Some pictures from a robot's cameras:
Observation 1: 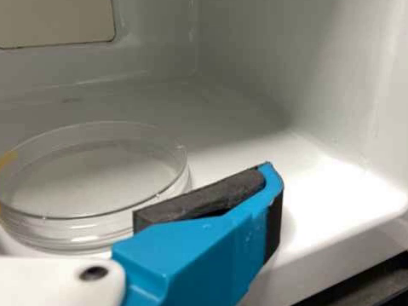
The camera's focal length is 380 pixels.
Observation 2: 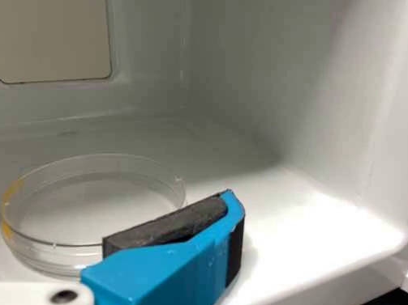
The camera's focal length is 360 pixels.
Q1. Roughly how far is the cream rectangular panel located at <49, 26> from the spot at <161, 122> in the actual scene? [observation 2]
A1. Roughly 13 cm

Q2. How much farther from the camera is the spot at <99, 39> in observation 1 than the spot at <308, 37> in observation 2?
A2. 14 cm

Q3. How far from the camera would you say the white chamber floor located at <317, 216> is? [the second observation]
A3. Roughly 22 cm

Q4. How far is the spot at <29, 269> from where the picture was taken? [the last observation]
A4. Roughly 17 cm

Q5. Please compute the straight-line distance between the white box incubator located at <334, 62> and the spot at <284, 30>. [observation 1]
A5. Roughly 5 cm

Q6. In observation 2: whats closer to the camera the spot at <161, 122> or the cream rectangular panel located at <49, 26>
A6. The cream rectangular panel located at <49, 26>

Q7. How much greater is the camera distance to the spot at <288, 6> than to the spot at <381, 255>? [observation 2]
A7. Roughly 6 cm

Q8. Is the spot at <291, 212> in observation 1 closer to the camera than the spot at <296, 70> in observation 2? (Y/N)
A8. Y

